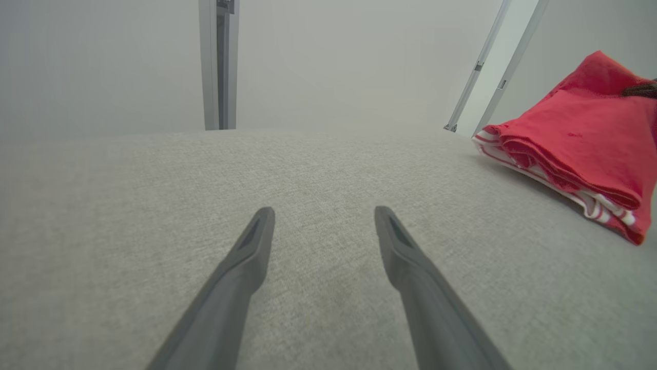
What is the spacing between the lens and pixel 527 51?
922 millimetres

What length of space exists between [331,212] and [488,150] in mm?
256

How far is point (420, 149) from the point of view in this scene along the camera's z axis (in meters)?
0.315

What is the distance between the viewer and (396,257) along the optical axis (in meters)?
0.081

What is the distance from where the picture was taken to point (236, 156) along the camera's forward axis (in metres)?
0.216

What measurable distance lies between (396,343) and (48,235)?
170mm

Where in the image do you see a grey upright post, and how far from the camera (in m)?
[217, 63], 0.509 m

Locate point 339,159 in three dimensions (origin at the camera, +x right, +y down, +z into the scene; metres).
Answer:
(0.012, -0.018, 0.246)

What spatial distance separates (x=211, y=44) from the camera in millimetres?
478

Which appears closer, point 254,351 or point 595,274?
point 254,351

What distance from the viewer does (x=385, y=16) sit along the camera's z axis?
2.207 feet

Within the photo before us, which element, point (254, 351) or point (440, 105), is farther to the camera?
point (440, 105)

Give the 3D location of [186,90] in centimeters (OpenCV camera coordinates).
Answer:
(-26.9, -16.8, 48.6)

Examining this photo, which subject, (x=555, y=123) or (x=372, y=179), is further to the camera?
(x=555, y=123)

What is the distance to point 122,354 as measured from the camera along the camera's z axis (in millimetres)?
83

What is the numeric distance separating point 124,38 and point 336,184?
1.439 ft

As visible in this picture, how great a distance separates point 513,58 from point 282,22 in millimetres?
910

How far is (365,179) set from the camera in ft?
0.719
